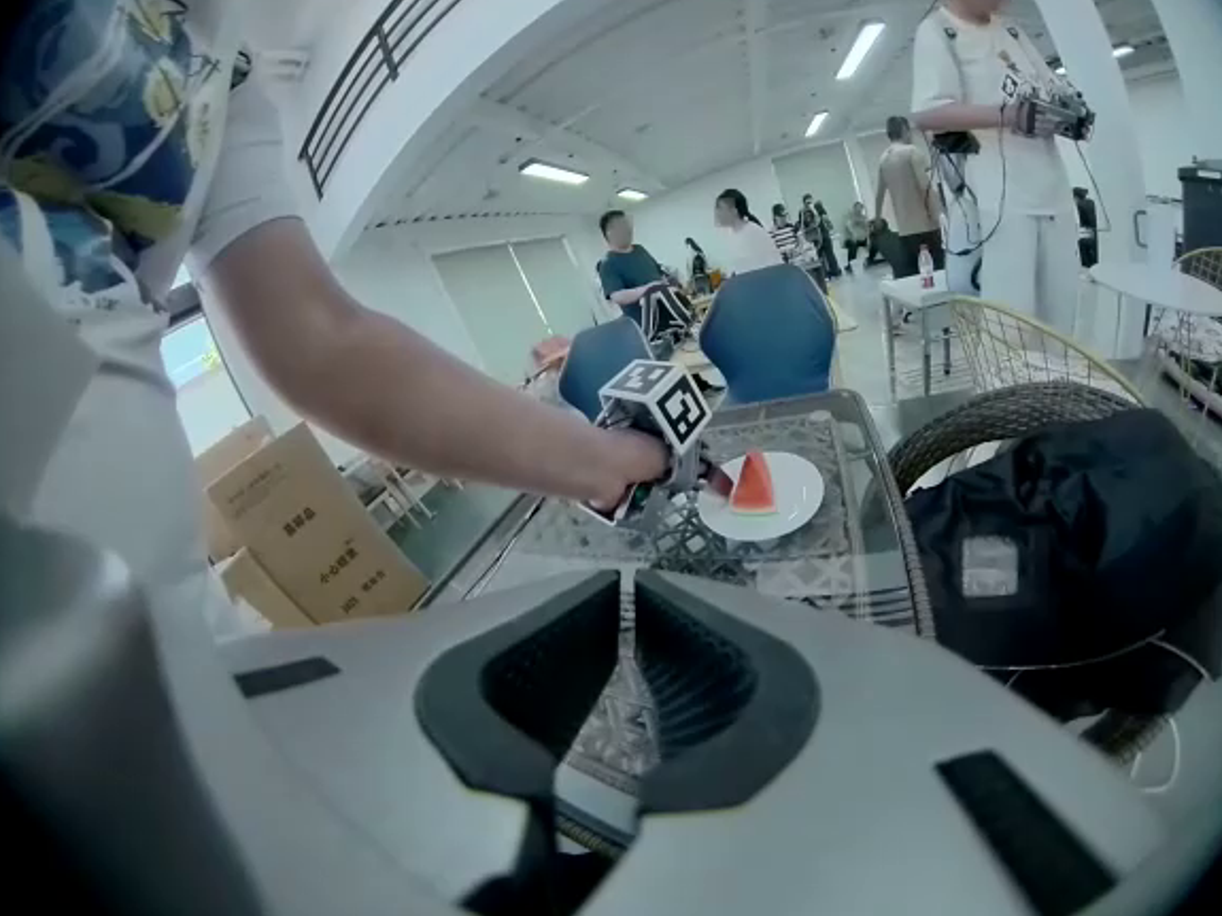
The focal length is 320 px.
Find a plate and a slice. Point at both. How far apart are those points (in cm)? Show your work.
Plate: pixel (798, 485), depth: about 36.6 cm
Slice: pixel (751, 496), depth: about 36.6 cm
Gap in the image plane: about 6.2 cm
Depth gap = 36.6 - 36.6 = 0.0 cm
Distance = sqrt(gap in the image plane^2 + depth gap^2) = sqrt(6.2^2 + 0.0^2) = 6.2 cm
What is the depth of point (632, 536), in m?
0.428
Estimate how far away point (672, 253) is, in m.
5.889
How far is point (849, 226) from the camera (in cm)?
489.5
